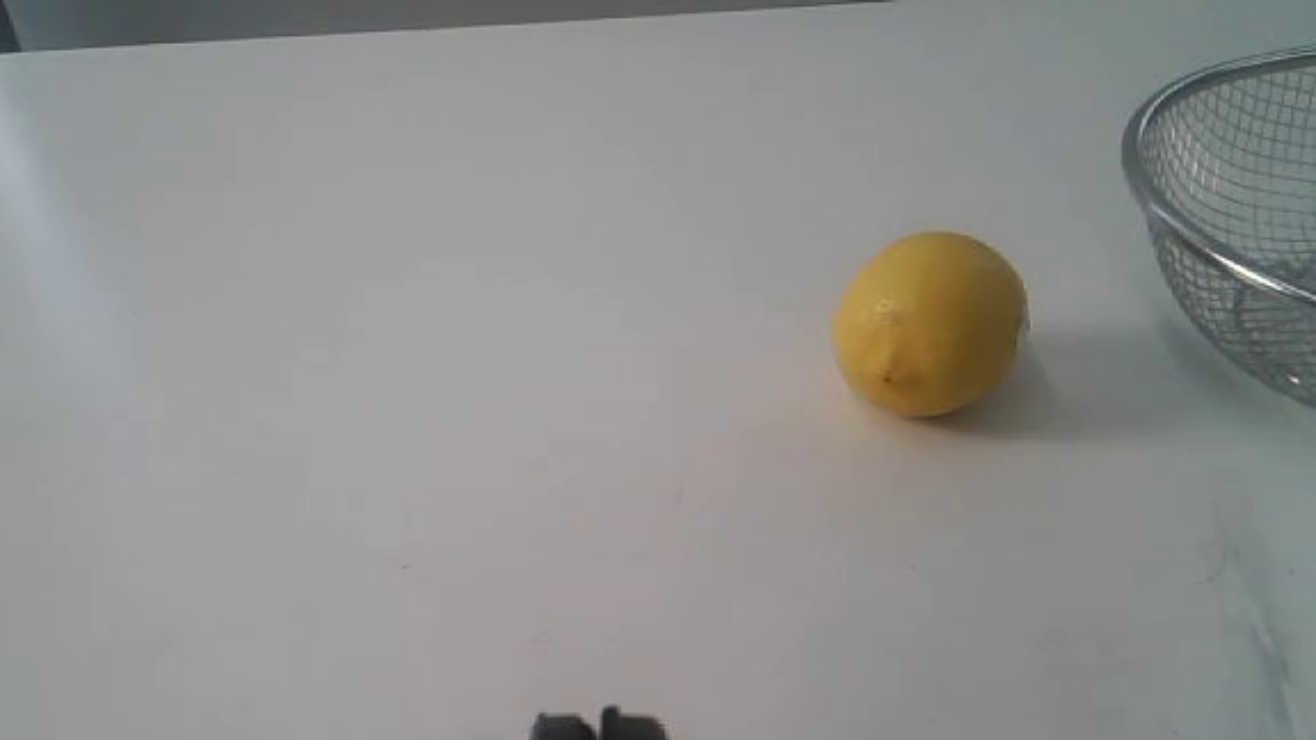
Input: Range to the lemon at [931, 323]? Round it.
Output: Looks like 34 cm.
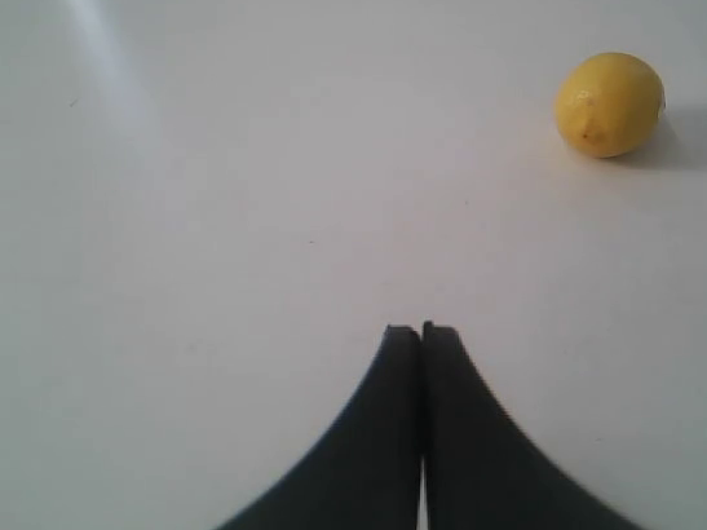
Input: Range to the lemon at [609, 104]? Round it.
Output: Looks like 34 cm.
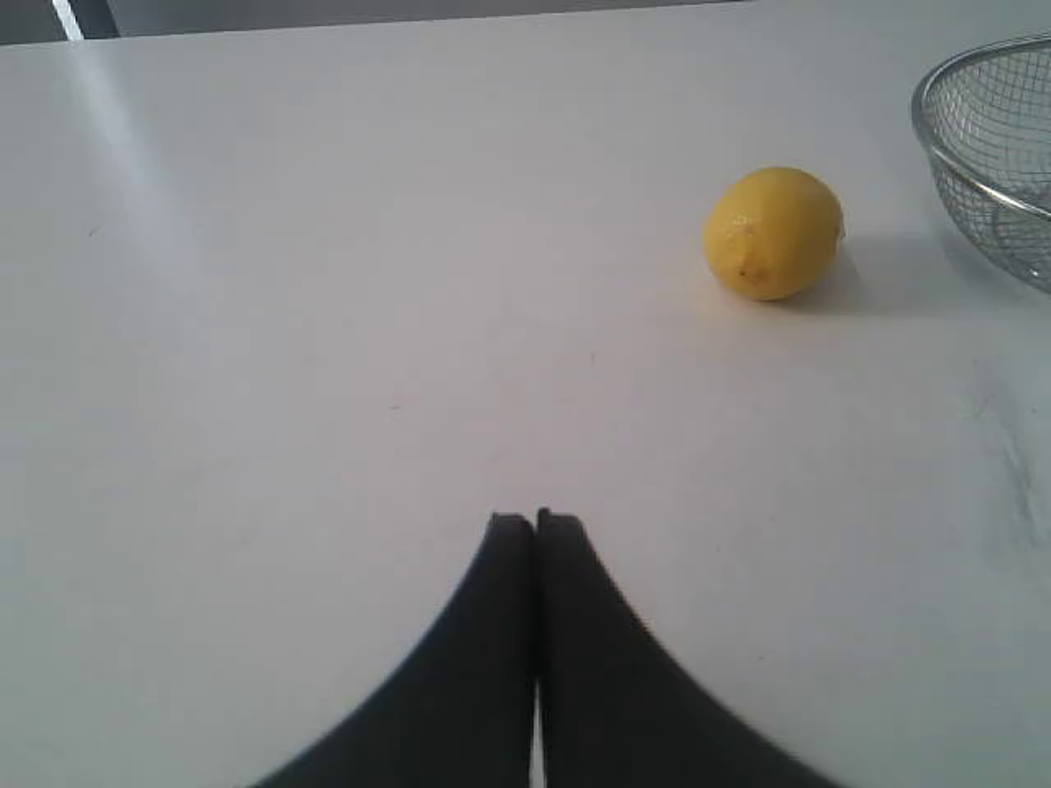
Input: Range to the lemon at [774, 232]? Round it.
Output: Looks like 34 cm.
